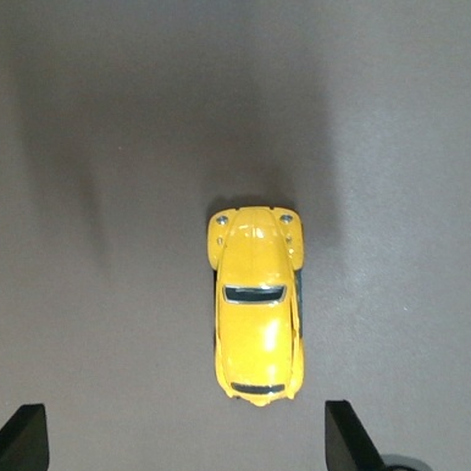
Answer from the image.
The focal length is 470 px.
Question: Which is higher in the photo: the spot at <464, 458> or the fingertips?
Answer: the fingertips

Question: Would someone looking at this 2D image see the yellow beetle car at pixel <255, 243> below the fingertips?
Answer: no

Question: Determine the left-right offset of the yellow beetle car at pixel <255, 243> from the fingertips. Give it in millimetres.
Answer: right by 27 millimetres

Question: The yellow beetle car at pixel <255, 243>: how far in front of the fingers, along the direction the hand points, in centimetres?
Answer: 4.4 centimetres

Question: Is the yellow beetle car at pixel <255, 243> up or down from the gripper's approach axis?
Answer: up

